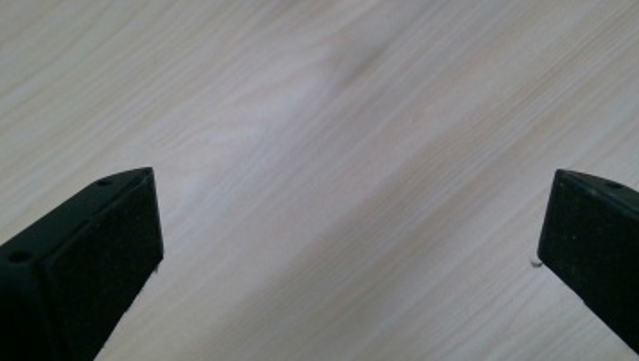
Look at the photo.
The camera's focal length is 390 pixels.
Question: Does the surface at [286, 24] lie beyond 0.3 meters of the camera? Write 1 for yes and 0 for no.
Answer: 0

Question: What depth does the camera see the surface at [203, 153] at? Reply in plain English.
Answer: 0.23 meters or so.

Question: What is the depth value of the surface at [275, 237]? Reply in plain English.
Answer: I'd estimate 0.21 meters.

